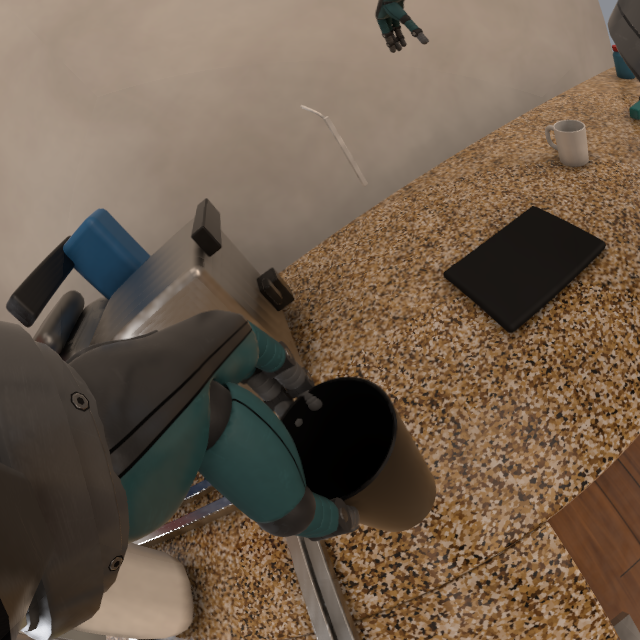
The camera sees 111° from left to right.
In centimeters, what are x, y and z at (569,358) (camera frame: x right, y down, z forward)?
(28.8, 4.4, 30.3)

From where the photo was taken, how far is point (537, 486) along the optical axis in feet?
0.805

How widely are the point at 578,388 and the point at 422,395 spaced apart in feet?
0.628

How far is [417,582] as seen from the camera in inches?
9.63

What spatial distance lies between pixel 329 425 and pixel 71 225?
0.984 meters

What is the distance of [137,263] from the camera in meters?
0.595

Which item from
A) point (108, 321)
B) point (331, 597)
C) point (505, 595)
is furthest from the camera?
point (108, 321)

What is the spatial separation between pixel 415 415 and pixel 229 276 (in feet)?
1.019

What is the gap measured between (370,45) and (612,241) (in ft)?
2.713

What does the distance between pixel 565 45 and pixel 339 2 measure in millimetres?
1062

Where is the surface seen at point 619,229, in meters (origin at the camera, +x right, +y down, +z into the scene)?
(0.460, -0.139, 0.344)

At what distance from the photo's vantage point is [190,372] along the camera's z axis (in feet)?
0.253

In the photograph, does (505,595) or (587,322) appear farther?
(587,322)

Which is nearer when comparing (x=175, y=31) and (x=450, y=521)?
(x=450, y=521)

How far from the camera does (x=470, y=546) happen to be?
244 millimetres

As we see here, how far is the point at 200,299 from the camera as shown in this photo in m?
0.384

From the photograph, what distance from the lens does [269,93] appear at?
0.740 meters

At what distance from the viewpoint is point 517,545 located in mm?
219

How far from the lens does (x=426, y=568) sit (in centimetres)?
25.1

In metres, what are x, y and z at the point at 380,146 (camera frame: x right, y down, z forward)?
(0.187, -0.537, 0.911)

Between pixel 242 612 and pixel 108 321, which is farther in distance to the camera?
pixel 108 321

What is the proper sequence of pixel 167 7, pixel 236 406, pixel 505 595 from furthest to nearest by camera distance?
1. pixel 167 7
2. pixel 505 595
3. pixel 236 406

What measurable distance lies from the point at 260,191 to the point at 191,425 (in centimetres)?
92.9
